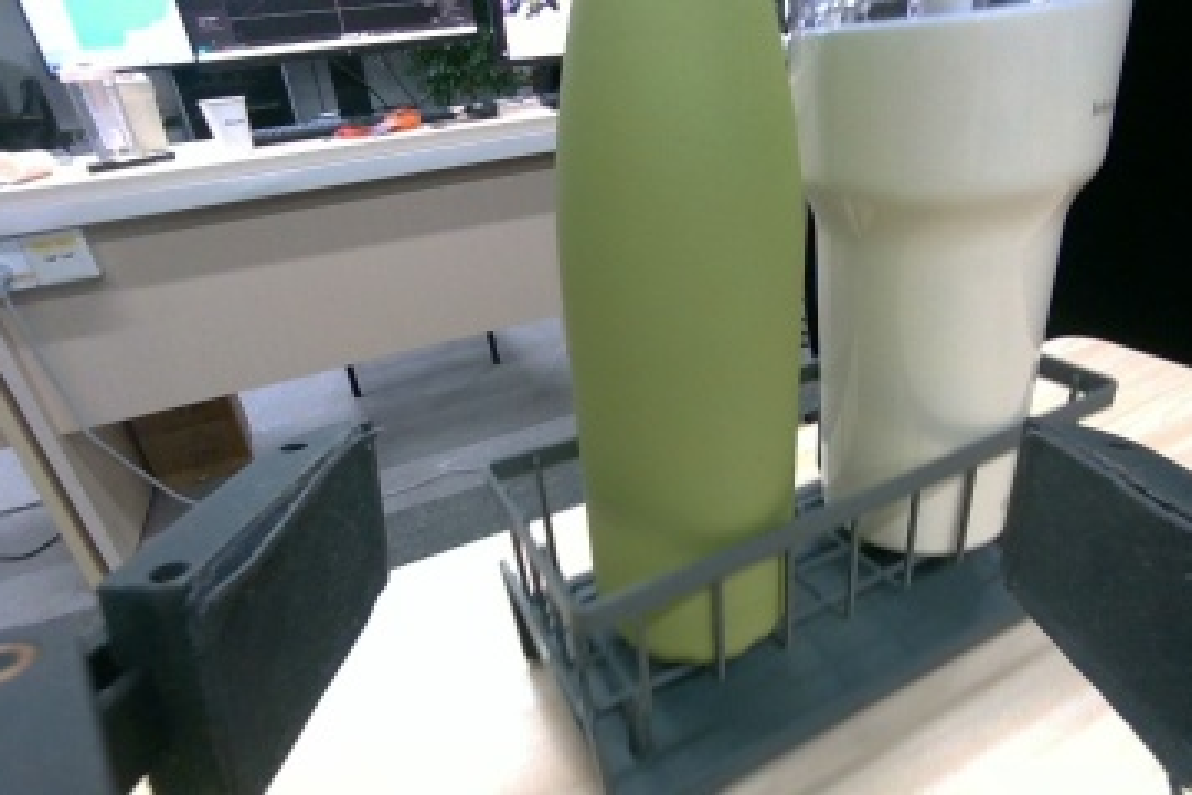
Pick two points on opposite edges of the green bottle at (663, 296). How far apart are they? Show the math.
Real size: about 6.3 cm
Edge pixels: (564, 296), (799, 296)
Size in pixels = 799 - 564 = 235 px
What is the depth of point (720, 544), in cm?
21.6
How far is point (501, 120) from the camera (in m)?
1.387
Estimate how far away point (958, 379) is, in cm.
24.3
